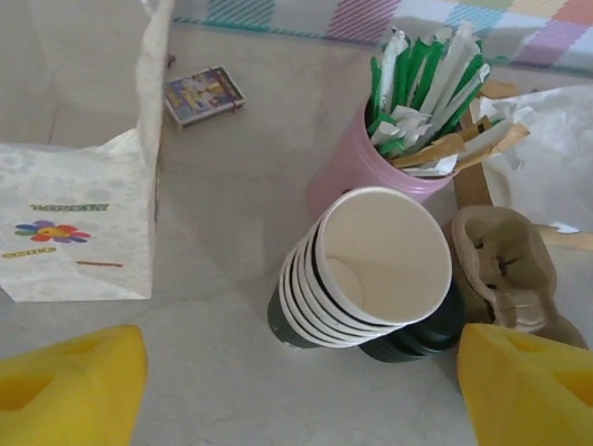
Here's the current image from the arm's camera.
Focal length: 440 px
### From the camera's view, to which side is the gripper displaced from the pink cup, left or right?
Left.

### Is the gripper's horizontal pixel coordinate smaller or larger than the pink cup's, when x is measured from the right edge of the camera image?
Larger.

